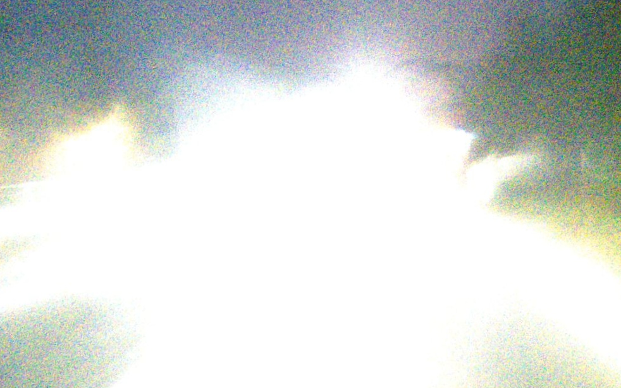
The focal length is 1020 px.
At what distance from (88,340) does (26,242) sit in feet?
28.9

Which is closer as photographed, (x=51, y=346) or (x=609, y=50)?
(x=51, y=346)

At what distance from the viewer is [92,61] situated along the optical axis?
90.3 feet

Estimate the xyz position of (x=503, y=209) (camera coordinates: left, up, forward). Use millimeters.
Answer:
(-4116, -319, 21496)

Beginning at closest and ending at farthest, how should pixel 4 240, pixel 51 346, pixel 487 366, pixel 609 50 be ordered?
pixel 487 366
pixel 51 346
pixel 4 240
pixel 609 50

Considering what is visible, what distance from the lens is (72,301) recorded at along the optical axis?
35.5 ft

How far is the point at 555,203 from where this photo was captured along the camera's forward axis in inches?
829

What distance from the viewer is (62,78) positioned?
27.6 m

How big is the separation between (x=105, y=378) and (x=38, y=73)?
70.8ft

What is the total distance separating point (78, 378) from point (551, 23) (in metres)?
24.1

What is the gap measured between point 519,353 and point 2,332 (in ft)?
14.8

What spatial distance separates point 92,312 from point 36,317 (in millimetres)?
580

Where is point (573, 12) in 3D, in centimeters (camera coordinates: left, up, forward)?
(-729, 481, 2766)

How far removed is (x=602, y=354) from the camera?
293 inches

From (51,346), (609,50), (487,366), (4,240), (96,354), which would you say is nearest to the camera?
(487,366)

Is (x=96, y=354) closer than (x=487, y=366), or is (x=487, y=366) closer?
(x=487, y=366)

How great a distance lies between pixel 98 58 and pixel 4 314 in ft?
59.1

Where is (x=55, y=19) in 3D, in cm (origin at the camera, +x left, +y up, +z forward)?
(664, 439, 2754)

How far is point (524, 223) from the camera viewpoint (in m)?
18.0

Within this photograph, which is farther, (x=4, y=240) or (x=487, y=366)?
(x=4, y=240)

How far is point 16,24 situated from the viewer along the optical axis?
2770cm

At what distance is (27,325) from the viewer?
948 centimetres

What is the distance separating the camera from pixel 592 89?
27.7 meters
